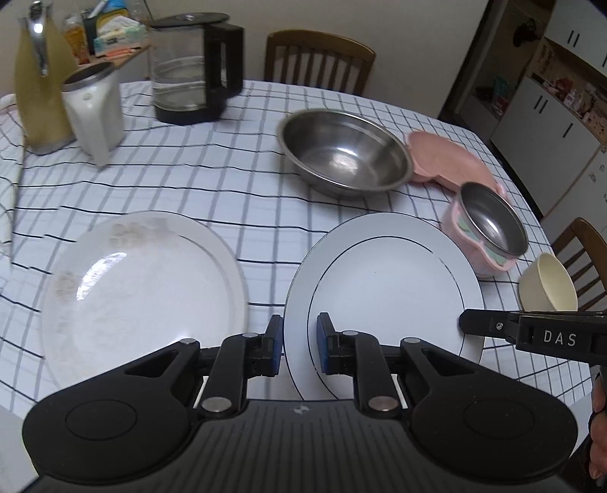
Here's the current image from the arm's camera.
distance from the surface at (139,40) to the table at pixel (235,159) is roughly seven hundred one millimetres
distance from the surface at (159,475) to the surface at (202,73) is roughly four hundred fifty-nine millimetres
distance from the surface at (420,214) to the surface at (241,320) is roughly two hundred eighty-five millimetres
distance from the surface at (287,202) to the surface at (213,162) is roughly one hundred twenty-one millimetres
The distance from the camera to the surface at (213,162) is three hundred sixty millimetres.
